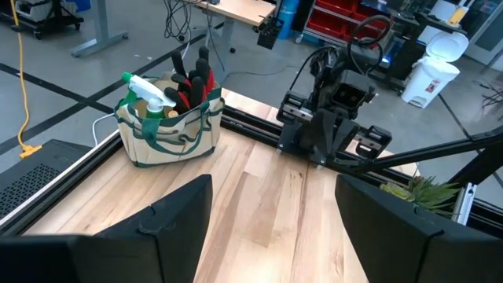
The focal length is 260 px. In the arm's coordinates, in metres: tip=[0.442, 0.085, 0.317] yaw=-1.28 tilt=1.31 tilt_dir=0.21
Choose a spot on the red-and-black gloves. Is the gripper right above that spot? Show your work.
Red-and-black gloves: at (197, 79)
Going straight down, the gripper lands: below the image
Error right in the image ≈ -0.080 m
Error up in the image ≈ 0.344 m
Image right, in the arm's axes = (cos(yaw), sin(yaw)) = (cos(-1.28), sin(-1.28)) = (0.287, -0.958)
Image up, in the arm's axes = (-sin(yaw), cos(yaw)) = (0.958, 0.287)
Move = error right * image right + error up * image up = -0.080 * (0.287, -0.958) + 0.344 * (0.958, 0.287) = (0.307, 0.175) m
Target = tip + move = (0.442, 0.085) + (0.307, 0.175) = (0.749, 0.260) m
Distance to move = sqrt(0.307^2 + 0.175^2) = 0.353 m
Lined up (within 0.02 m)? 0.353 >= 0.02, so no
